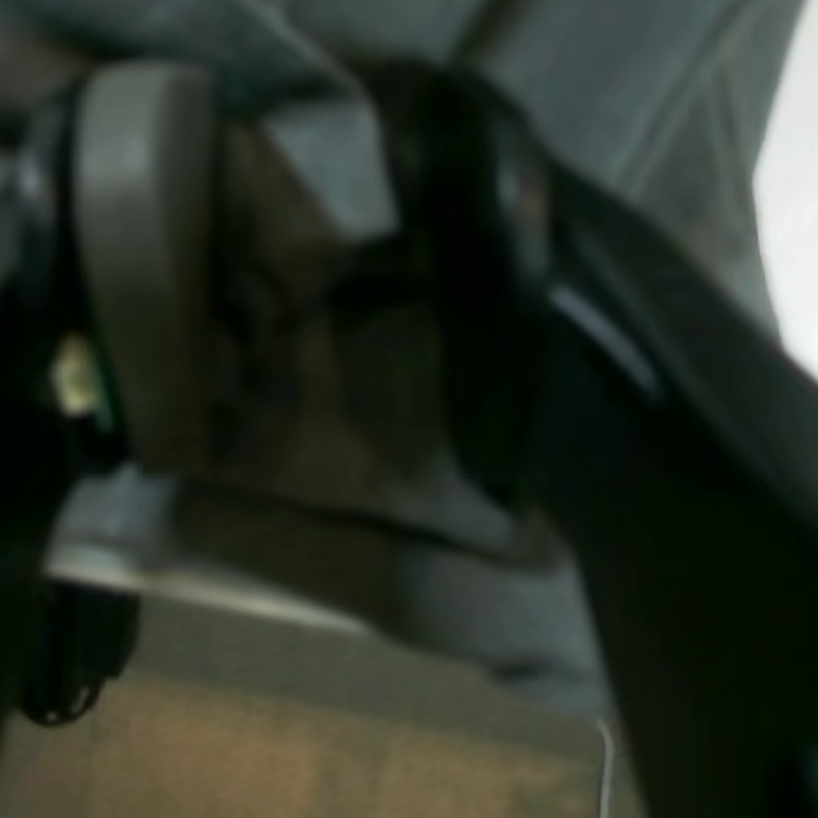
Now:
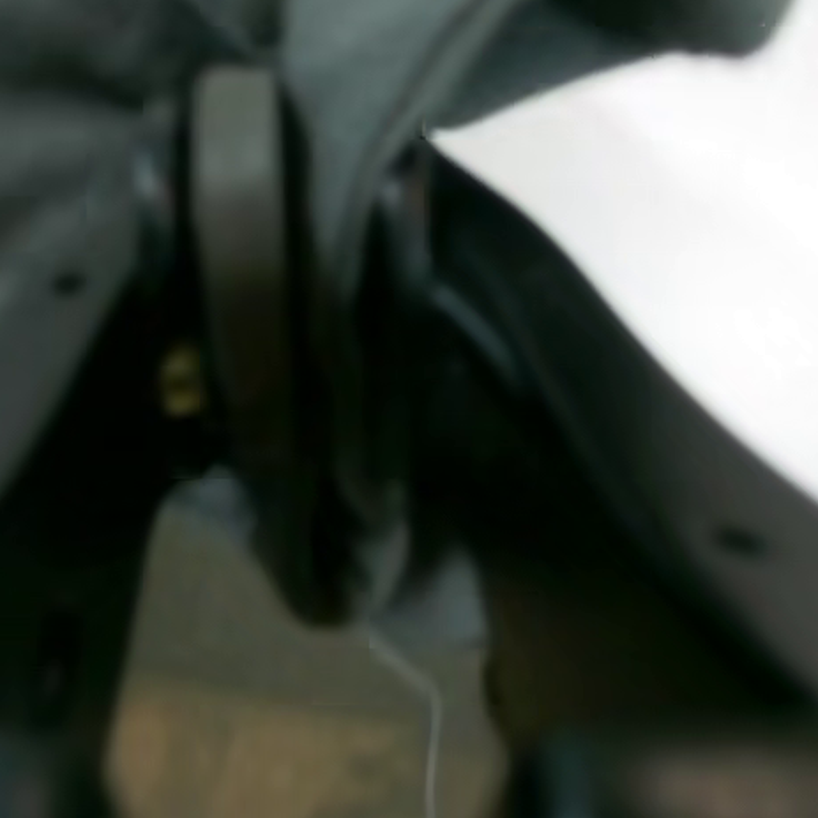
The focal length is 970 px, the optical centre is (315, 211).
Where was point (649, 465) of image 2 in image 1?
on the gripper
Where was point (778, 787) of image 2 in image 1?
on the gripper
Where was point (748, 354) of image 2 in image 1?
out of view
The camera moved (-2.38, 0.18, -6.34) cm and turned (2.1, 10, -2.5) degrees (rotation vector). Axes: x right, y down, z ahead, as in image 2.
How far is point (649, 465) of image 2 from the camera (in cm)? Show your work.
Same point in image 1: it moves with the camera, so can't triangulate
Depth by eye ≈ 6.4 cm
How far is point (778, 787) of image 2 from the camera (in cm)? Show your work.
Same point in image 1: it moves with the camera, so can't triangulate
Depth by eye ≈ 3.7 cm
